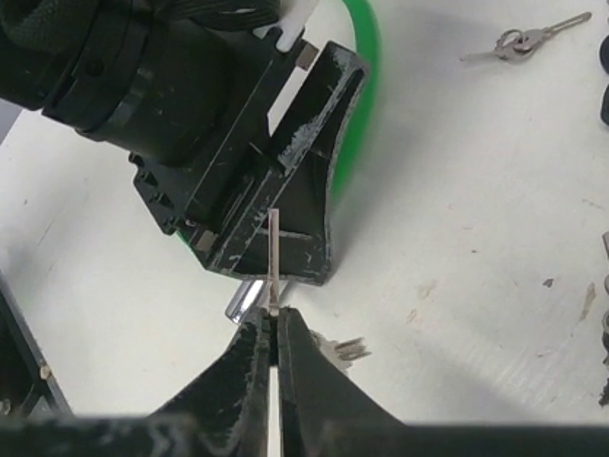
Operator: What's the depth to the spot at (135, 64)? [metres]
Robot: 0.189 meters.
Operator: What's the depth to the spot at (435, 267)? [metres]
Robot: 0.263 meters.
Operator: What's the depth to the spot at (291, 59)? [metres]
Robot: 0.209 meters.
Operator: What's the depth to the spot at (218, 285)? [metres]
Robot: 0.342 meters.
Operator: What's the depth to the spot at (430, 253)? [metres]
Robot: 0.268 meters.
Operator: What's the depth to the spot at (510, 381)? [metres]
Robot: 0.225 meters.
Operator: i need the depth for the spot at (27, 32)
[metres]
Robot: 0.160 meters.
